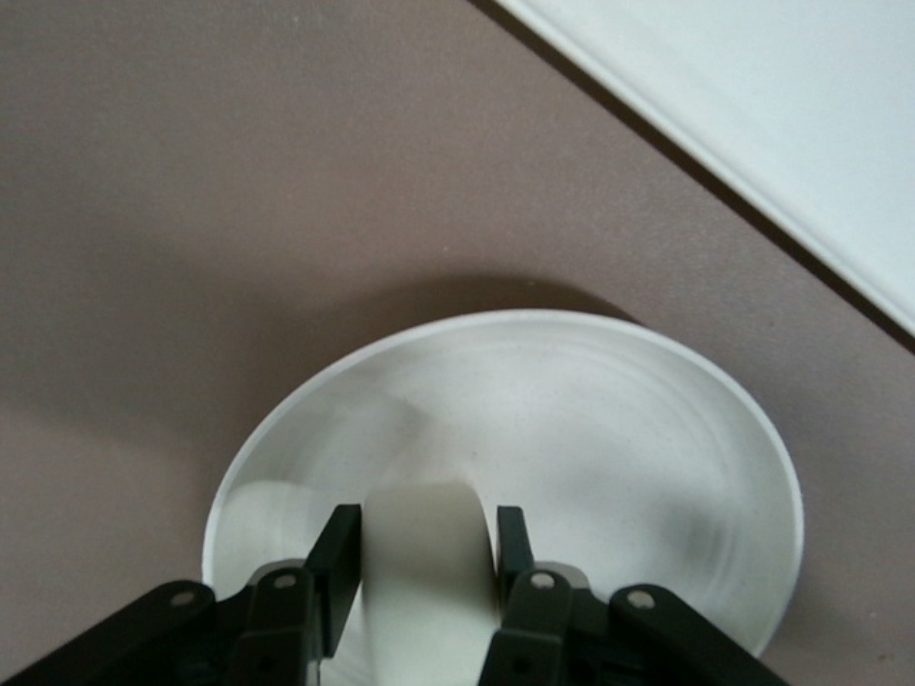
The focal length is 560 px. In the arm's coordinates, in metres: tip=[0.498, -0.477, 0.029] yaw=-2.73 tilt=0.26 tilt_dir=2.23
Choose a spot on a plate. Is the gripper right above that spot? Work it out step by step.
Plate: pixel (646, 470)
Spot straight below the gripper: (427, 558)
Gap right in the picture ≈ 0.076 m
Gap up in the picture ≈ 0.011 m
Picture right, in the arm's axes = (cos(yaw), sin(yaw)) = (cos(-2.73), sin(-2.73)) = (-0.916, -0.400)
Picture up, in the arm's axes = (-sin(yaw), cos(yaw)) = (0.400, -0.916)
Move = gap right × picture right + gap up × picture up = 0.076 × (-0.916, -0.400) + 0.011 × (0.400, -0.916) = (-0.065, -0.040) m
Target = tip + move = (0.498, -0.477) + (-0.065, -0.040) = (0.433, -0.517) m
Length of the move = √((-0.065)² + (-0.040)²) = 0.076 m
Lined up (within 0.02 m)? 0.076 ≥ 0.02, so no
